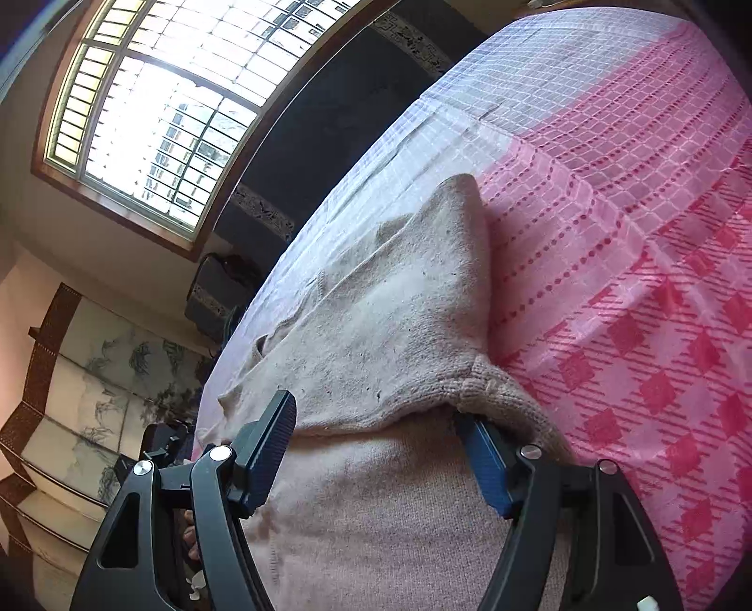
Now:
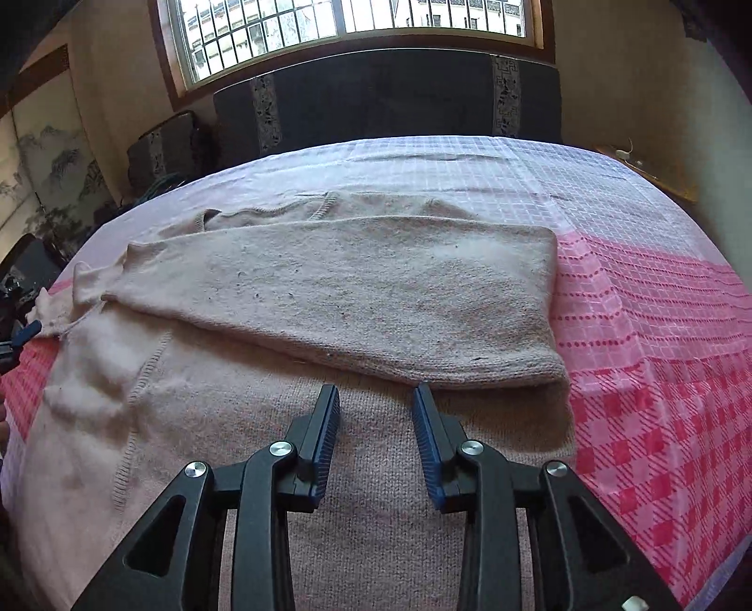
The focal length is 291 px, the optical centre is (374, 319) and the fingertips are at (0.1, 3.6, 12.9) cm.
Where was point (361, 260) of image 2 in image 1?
[334, 335]
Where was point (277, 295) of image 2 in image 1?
[298, 394]
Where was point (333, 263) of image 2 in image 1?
[320, 348]
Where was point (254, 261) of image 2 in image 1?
[283, 372]
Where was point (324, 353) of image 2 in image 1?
[324, 428]
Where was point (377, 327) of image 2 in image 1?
[346, 393]
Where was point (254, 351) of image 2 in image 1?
[307, 442]
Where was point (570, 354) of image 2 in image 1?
[553, 299]
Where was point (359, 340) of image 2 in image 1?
[338, 409]
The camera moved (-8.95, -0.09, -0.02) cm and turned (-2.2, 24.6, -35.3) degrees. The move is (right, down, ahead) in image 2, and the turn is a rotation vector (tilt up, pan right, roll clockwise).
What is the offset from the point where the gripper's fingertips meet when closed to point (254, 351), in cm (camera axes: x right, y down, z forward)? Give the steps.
Same point in image 1: (307, 442)
Lens distortion: small
Corrected for the turn = (307, 442) rotated by (2.2, -24.6, 35.3) degrees = (81, 341)
Shift in x = 81 − 254 = -173 px
Pixels from centre = 81 − 374 = -293 px
Depth = (focal length × move right − pixels from centre × move ahead) / shift = (291 × (-8.95) − (-293) × (-0.02)) / (-173) = (-2604.45 − 5.86) / (-173) = -2610.31 / (-173) = 15.1 cm
Right of the camera ≈ -6.7 cm
Down from the camera ≈ 1.8 cm
From the fingertips = (right, down, depth) − fingertips = (-6.7, 1.8, 15.1) − (0.1, 3.6, 12.9) = (-6.8, -1.8, 2.2) cm
Between the fingers? no
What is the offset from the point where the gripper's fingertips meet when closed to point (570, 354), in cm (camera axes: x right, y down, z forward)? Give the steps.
Same point in image 1: (553, 299)
Lens distortion: too large to triangulate
Depth ≈ 13.6 cm
Right of the camera ≈ 11.1 cm
Down from the camera ≈ 2.0 cm
From the fingertips = (right, down, depth) − fingertips = (11.1, 2.0, 13.6) − (0.1, 3.6, 12.9) = (11.0, -1.6, 0.7) cm
Between the fingers? no
